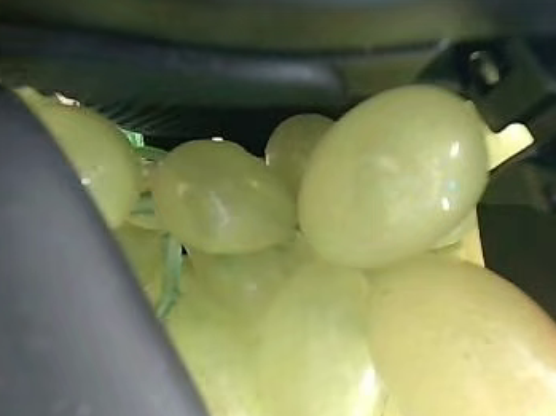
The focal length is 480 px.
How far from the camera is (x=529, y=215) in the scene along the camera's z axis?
6.4 centimetres

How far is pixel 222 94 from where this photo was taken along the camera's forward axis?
0.067m

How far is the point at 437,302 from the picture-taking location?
0.063m

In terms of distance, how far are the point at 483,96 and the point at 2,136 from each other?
5.4 cm

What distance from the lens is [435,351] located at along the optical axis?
0.200 feet

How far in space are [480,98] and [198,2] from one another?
0.118ft

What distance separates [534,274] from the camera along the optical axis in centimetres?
6.7

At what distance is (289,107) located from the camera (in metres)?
0.076

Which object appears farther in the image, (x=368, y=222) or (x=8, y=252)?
(x=368, y=222)

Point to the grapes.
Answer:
[360, 300]

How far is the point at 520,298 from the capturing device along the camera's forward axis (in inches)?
2.43

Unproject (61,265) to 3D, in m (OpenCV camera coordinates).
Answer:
(-0.022, 0.006, 0.049)

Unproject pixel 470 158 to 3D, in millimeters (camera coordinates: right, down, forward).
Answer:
(25, -6, 65)

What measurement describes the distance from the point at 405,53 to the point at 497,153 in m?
0.020

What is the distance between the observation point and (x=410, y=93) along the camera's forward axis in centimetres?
6.5

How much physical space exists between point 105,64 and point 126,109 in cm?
1.2

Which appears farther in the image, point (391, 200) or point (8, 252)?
point (391, 200)
